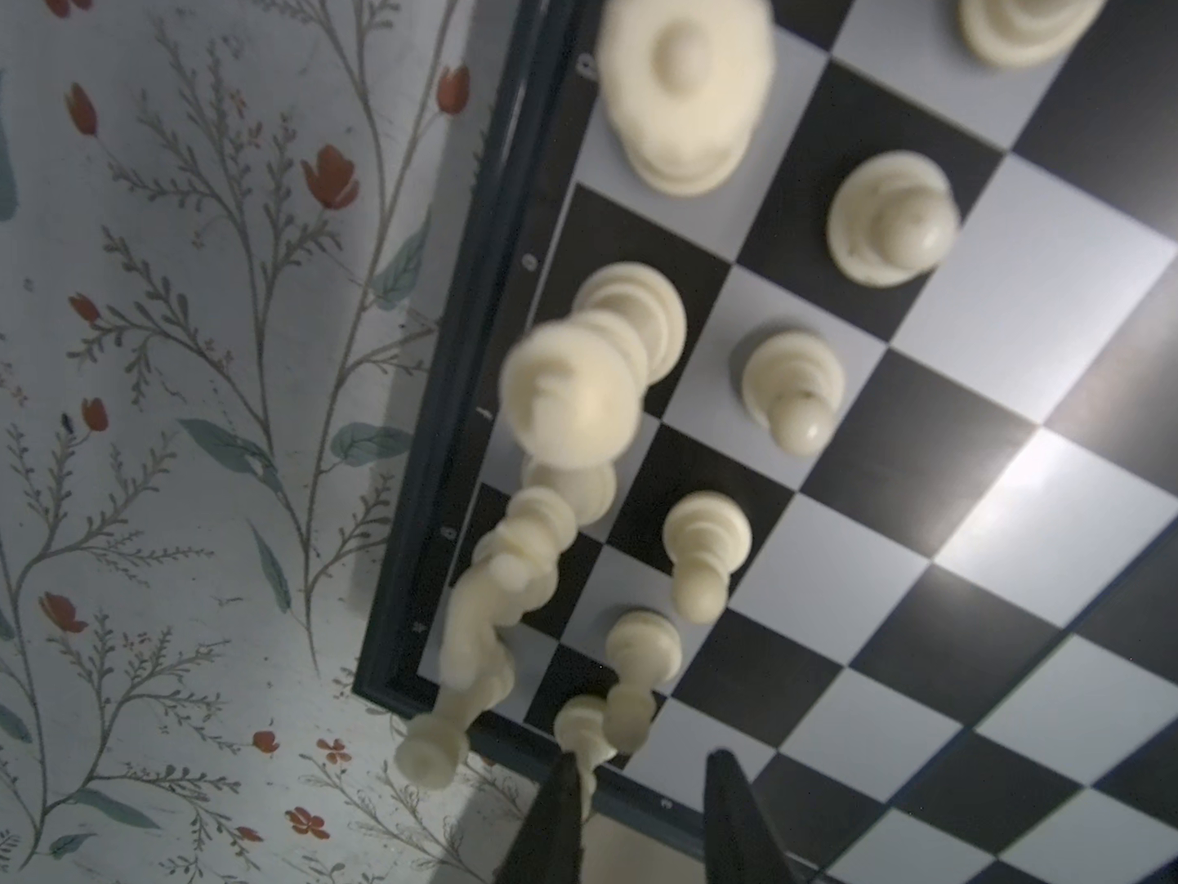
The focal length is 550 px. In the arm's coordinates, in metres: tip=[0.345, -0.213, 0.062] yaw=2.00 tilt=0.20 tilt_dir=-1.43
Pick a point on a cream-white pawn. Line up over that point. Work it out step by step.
Cream-white pawn: at (707, 535)
Spot straight below the gripper: (646, 732)
Offset right in the image ≈ 0.009 m
Offset up in the image ≈ 0.037 m
Image right, in the arm's axes = (cos(yaw), sin(yaw)) = (cos(2.00), sin(2.00)) = (-0.416, 0.909)
Image up, in the arm's axes = (-sin(yaw), cos(yaw)) = (-0.909, -0.416)
Move = offset right × image right + offset up × image up = 0.009 × (-0.416, 0.909) + 0.037 × (-0.909, -0.416) = (-0.037, -0.007) m
New position = tip + move = (0.345, -0.213) + (-0.037, -0.007) = (0.308, -0.220) m
Length of the move = √((-0.037)² + (-0.007)²) = 0.038 m
Lined up to begin with (within 0.02 m)? 0.038 ≥ 0.02, so no
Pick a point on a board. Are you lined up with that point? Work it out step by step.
Board: at (1061, 654)
Spot straight below the gripper: (646, 732)
Offset right in the image ≈ 0.076 m
Offset up in the image ≈ 0.014 m
Image right, in the arm's axes = (cos(yaw), sin(yaw)) = (cos(2.00), sin(2.00)) = (-0.416, 0.909)
Image up, in the arm's axes = (-sin(yaw), cos(yaw)) = (-0.909, -0.416)
Move = offset right × image right + offset up × image up = 0.076 × (-0.416, 0.909) + 0.014 × (-0.909, -0.416) = (-0.044, 0.063) m
New position = tip + move = (0.345, -0.213) + (-0.044, 0.063) = (0.301, -0.150) m
Length of the move = √((-0.044)² + 0.063²) = 0.077 m
Lined up (within 0.02 m)? 0.077 ≥ 0.02, so no
